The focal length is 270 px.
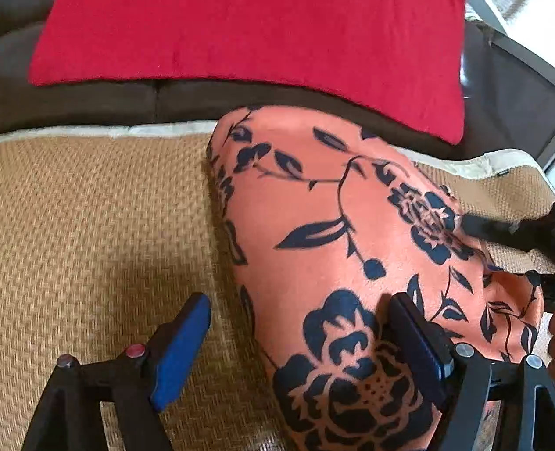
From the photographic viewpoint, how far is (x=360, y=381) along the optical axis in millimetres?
97

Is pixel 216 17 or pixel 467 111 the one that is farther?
pixel 467 111

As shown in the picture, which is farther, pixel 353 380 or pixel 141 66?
pixel 141 66

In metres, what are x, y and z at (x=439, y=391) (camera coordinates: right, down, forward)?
(0.049, 0.052, 0.060)

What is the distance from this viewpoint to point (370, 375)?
3.87 inches

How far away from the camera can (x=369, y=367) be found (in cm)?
10.0

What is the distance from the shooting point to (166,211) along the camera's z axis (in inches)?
8.83

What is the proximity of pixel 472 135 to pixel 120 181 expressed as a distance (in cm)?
66.5

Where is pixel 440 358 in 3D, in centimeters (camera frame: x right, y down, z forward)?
(5.3, 4.4, 6.9)

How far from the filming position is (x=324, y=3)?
1.038ft

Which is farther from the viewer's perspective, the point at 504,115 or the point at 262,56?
the point at 504,115

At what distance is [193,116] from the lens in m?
0.349

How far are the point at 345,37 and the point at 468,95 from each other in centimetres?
32.7

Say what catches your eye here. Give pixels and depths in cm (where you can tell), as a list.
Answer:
- woven tan mat (62, 229)
- red cloth (254, 19): 30.8 cm

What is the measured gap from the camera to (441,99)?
1.380 feet

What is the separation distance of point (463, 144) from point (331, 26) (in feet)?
1.262

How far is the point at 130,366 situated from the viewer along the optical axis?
6.9cm

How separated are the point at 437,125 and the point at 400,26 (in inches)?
8.31
